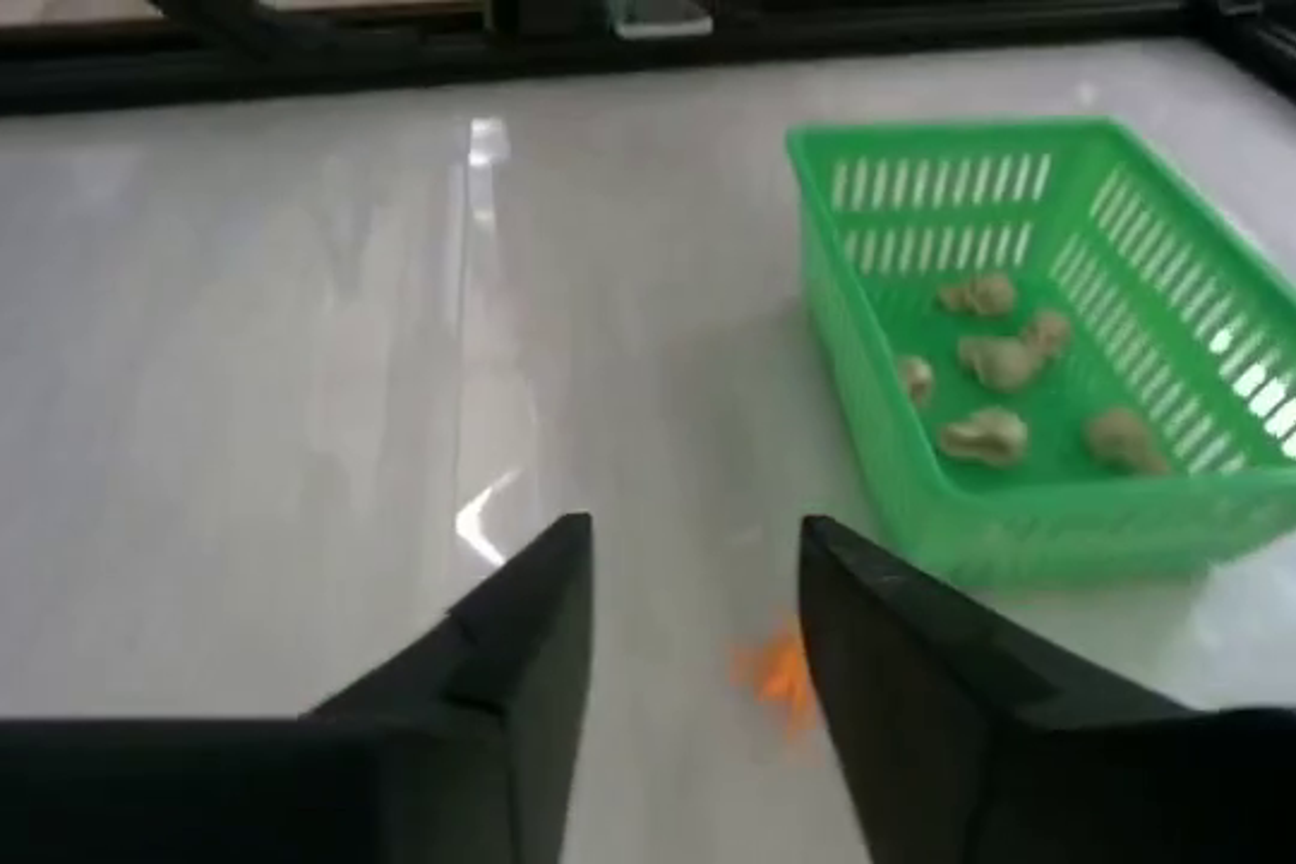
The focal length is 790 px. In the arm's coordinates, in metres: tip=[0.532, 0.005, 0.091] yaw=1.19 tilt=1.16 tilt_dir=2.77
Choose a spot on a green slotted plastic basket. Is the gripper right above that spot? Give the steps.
Green slotted plastic basket: pixel (1232, 514)
Where the gripper would land: (694, 801)
Gap right in the image ≈ 0.120 m
Gap up in the image ≈ 0.045 m
Image right, in the arm's axes = (cos(yaw), sin(yaw)) = (cos(1.19), sin(1.19)) = (0.372, 0.928)
Image up, in the arm's axes = (-sin(yaw), cos(yaw)) = (-0.928, 0.372)
Move = gap right * image right + gap up * image up = 0.120 * (0.372, 0.928) + 0.045 * (-0.928, 0.372) = (0.003, 0.128) m
Target = tip + move = (0.532, 0.005) + (0.003, 0.128) = (0.535, 0.133) m
Distance to move = sqrt(0.003^2 + 0.128^2) = 0.128 m
Lined up (within 0.02 m)? 0.128 >= 0.02, so no
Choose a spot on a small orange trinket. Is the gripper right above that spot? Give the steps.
Small orange trinket: pixel (781, 673)
Where the gripper would land: (694, 801)
Gap right in the image ≈ 0.022 m
Gap up in the image ≈ 0.029 m
Image right, in the arm's axes = (cos(yaw), sin(yaw)) = (cos(1.19), sin(1.19)) = (0.372, 0.928)
Image up, in the arm's axes = (-sin(yaw), cos(yaw)) = (-0.928, 0.372)
Move = gap right * image right + gap up * image up = 0.022 * (0.372, 0.928) + 0.029 * (-0.928, 0.372) = (-0.019, 0.031) m
Target = tip + move = (0.532, 0.005) + (-0.019, 0.031) = (0.513, 0.036) m
Distance to move = sqrt((-0.019)^2 + 0.031^2) = 0.036 m
Lined up (within 0.02 m)? 0.036 >= 0.02, so no
